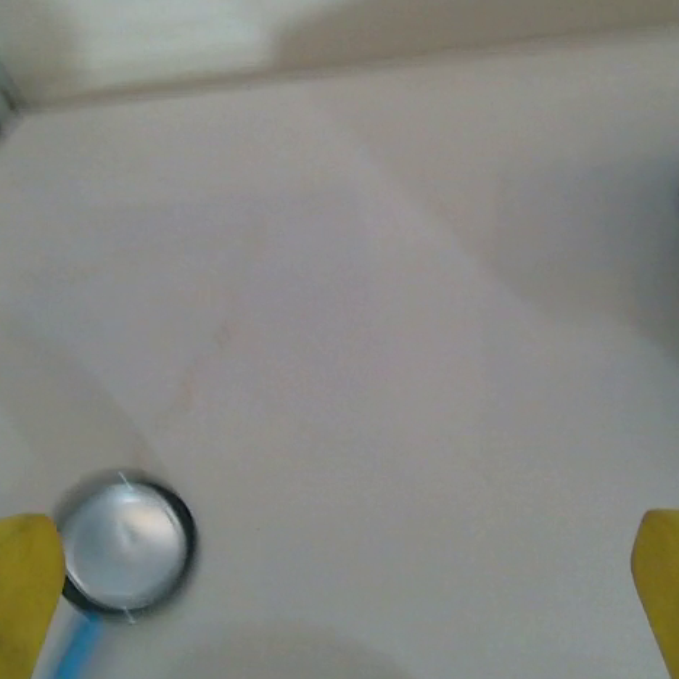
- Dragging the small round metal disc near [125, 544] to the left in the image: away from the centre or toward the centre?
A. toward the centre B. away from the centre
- B
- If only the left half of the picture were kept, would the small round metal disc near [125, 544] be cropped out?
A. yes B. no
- B
